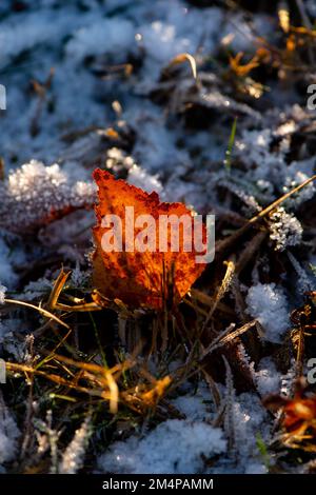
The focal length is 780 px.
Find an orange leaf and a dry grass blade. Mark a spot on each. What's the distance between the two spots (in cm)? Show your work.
Orange leaf: at (137, 264), depth ≈ 22.5 cm
Dry grass blade: at (221, 291), depth ≈ 23.5 cm
Difference across the image ≈ 2.6 cm
Depth difference = 23.5 − 22.5 = 1.0 cm
Straight-line distance = √(difference across the image² + depth difference²) = √(2.6² + 1.0²) = 2.8 cm
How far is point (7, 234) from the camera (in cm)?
26.7
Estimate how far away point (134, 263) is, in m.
0.23
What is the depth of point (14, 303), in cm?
24.1
